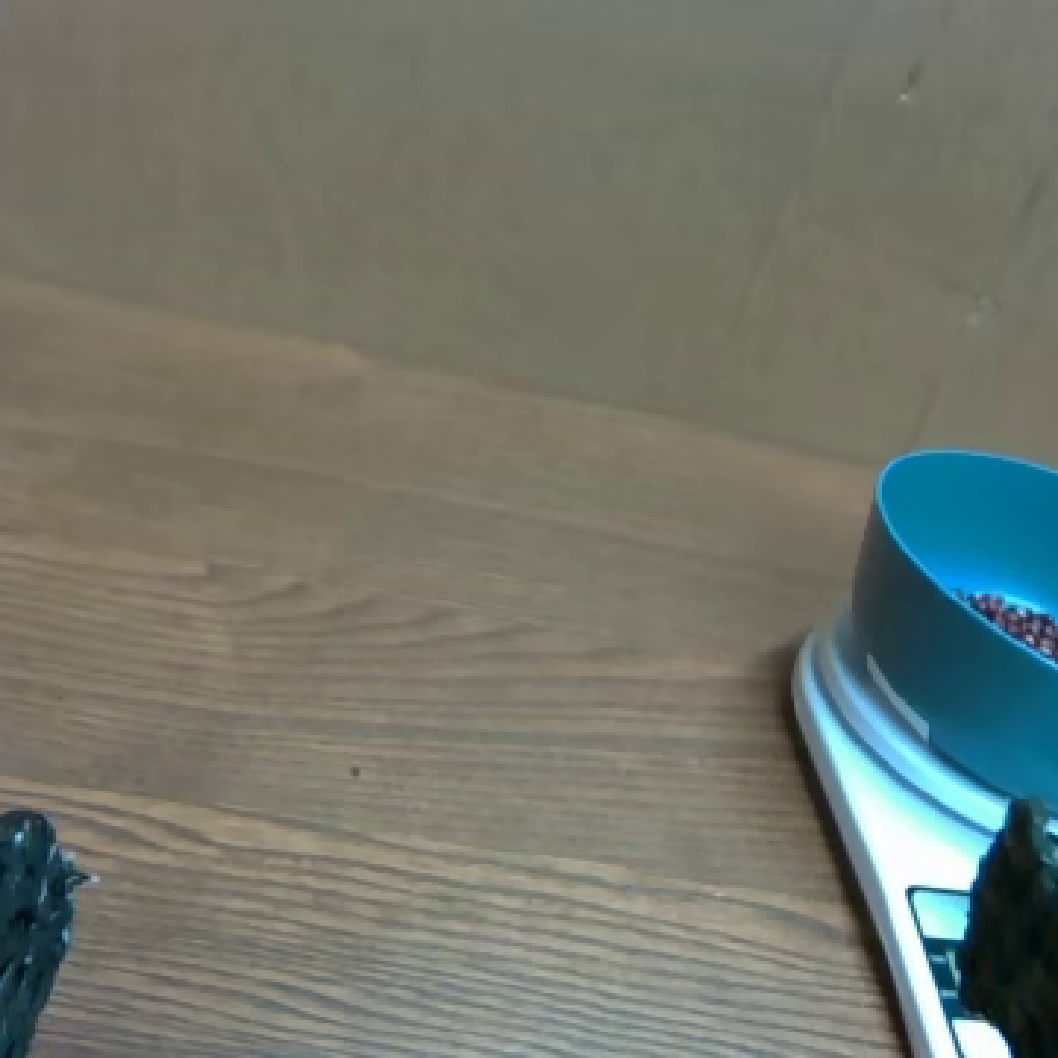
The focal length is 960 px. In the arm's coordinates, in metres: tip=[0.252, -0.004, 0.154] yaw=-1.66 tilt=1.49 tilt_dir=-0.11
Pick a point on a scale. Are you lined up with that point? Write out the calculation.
Scale: pixel (915, 809)
Going straight down, the gripper lands: below the image
Gap right in the image ≈ 0.171 m
Gap up in the image ≈ 0.168 m
Image right, in the arm's axes = (cos(yaw), sin(yaw)) = (cos(-1.66), sin(-1.66)) = (-0.089, -0.996)
Image up, in the arm's axes = (-sin(yaw), cos(yaw)) = (0.996, -0.089)
Move = gap right × image right + gap up × image up = 0.171 × (-0.089, -0.996) + 0.168 × (0.996, -0.089) = (0.152, -0.185) m
Target = tip + move = (0.252, -0.004) + (0.152, -0.185) = (0.404, -0.189) m
Length of the move = √(0.152² + (-0.185)²) = 0.239 m
Lined up (within 0.02 m)? 0.239 ≥ 0.02, so no
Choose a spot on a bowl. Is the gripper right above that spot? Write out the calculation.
Bowl: pixel (991, 524)
Going straight down, the gripper lands: below the image
Gap right in the image ≈ 0.226 m
Gap up in the image ≈ 0.292 m
Image right, in the arm's axes = (cos(yaw), sin(yaw)) = (cos(-1.66), sin(-1.66)) = (-0.089, -0.996)
Image up, in the arm's axes = (-sin(yaw), cos(yaw)) = (0.996, -0.089)
Move = gap right × image right + gap up × image up = 0.226 × (-0.089, -0.996) + 0.292 × (0.996, -0.089) = (0.271, -0.251) m
Target = tip + move = (0.252, -0.004) + (0.271, -0.251) = (0.523, -0.255) m
Length of the move = √(0.271² + (-0.251)²) = 0.369 m
Lined up (within 0.02 m)? 0.369 ≥ 0.02, so no
